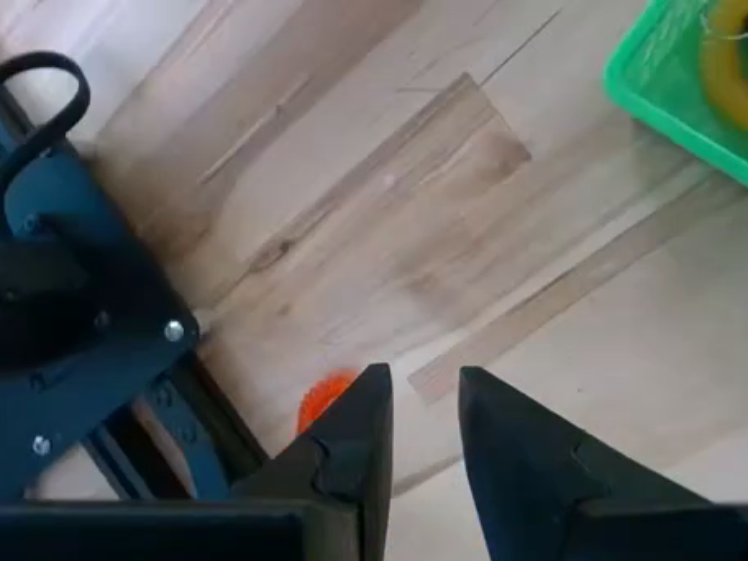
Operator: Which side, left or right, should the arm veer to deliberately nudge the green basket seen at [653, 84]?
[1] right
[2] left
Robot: 1
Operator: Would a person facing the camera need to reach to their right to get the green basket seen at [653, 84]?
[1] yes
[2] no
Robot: 2
